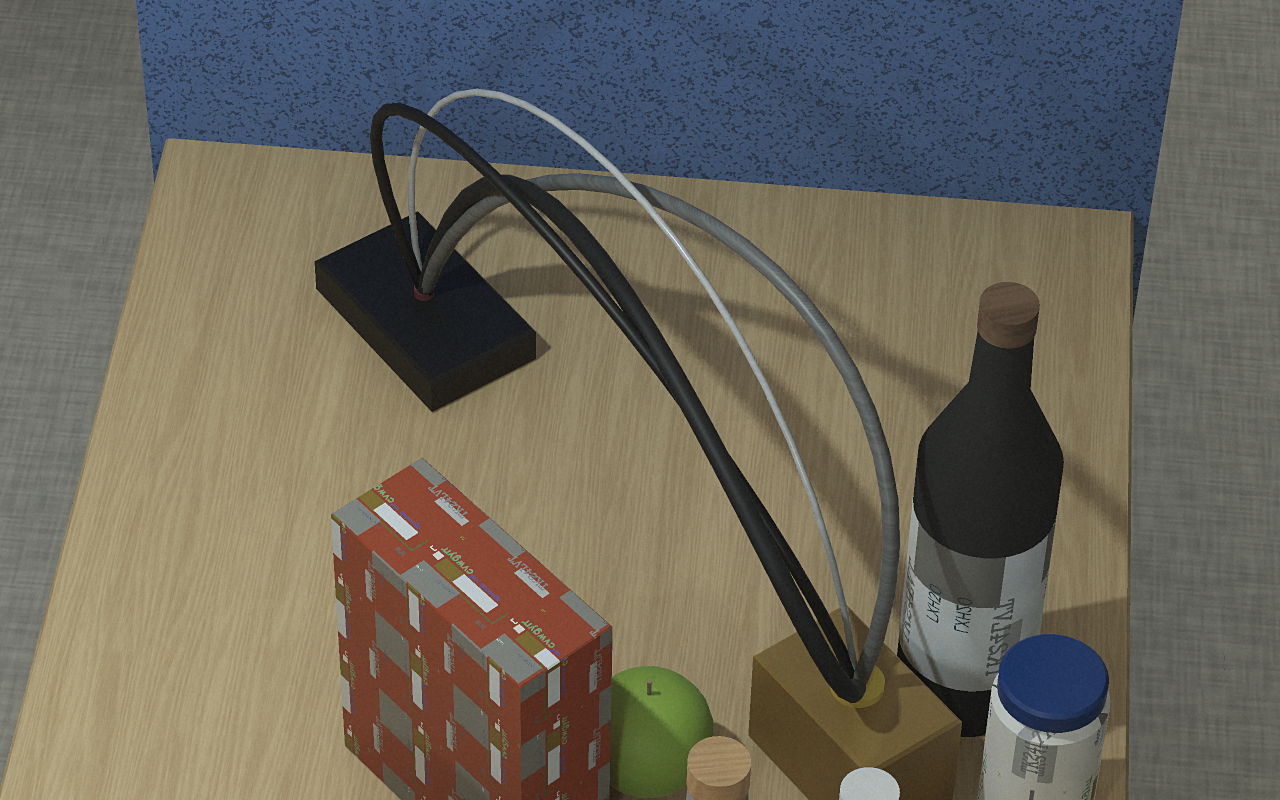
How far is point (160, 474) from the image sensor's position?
7.448 ft

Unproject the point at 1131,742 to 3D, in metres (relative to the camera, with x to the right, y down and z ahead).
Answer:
(0.369, 0.257, 2.944)

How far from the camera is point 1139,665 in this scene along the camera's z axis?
9.827 ft

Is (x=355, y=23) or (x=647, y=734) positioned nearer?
(x=647, y=734)

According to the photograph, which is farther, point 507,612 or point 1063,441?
point 1063,441

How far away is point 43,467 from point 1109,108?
42.73 inches

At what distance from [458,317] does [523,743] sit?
0.431 meters

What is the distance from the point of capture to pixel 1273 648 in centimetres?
300.9

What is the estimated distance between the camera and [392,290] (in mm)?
2337

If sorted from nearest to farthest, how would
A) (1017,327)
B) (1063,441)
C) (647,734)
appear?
(1017,327), (647,734), (1063,441)

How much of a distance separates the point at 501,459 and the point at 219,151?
316 mm

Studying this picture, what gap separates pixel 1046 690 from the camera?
2.025 m

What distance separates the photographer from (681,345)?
234.8cm

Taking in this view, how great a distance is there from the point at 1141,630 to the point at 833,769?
3.243 feet

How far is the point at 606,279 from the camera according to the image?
208.2 cm

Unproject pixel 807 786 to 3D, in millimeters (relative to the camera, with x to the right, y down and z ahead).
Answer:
(90, 208, 2109)

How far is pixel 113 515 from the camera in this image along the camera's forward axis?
7.375ft
